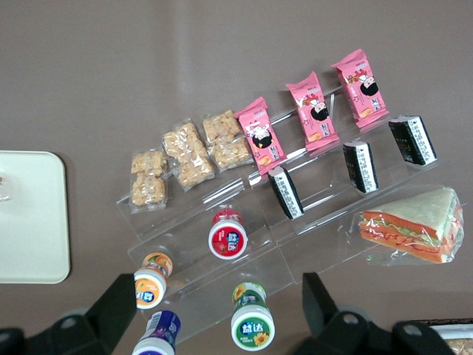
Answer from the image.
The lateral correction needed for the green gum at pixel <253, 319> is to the right.
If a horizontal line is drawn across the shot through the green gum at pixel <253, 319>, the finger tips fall above it.
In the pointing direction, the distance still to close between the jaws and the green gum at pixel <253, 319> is 18.1 cm.
